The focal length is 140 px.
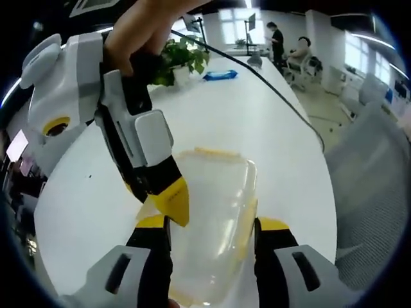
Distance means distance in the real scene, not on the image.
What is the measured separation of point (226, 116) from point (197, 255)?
0.334 metres

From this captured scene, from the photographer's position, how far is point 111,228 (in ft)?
0.584

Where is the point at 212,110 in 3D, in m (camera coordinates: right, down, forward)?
(0.009, -0.130, 0.398)

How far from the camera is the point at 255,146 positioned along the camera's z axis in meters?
0.267

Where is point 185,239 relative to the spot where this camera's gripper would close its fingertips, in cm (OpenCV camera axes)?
(-3.1, 7.1, 4.0)

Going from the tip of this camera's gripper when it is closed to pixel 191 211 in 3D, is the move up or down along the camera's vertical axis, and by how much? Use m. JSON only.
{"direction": "down", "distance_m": 0.039}

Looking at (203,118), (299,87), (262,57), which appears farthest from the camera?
(299,87)

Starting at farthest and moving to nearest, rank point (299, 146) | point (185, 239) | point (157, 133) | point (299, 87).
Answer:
point (299, 87), point (299, 146), point (185, 239), point (157, 133)

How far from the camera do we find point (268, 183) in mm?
205

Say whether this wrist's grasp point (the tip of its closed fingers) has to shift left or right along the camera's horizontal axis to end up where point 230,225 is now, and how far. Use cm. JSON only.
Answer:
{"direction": "right", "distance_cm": 3.2}

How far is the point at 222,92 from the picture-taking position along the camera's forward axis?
50.0 centimetres

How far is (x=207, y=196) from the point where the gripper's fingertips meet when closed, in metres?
0.087

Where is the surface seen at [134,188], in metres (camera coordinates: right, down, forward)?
(-0.082, 0.038, 0.129)

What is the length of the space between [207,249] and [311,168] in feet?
0.746

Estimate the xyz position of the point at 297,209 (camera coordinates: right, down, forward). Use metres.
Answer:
(0.132, 0.084, 0.163)

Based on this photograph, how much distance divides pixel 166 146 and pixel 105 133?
0.077m

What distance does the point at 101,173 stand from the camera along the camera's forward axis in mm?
290

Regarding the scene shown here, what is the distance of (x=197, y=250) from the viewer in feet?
0.495

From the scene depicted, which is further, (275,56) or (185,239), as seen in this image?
(275,56)

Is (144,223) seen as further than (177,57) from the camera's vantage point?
No

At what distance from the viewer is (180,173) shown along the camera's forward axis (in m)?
0.092

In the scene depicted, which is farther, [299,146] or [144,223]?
[299,146]

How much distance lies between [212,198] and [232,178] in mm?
47

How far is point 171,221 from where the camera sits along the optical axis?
0.186 m

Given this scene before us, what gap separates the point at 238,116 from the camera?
35.8cm

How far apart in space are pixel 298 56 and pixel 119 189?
3.118 meters

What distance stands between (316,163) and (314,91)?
132.90 inches
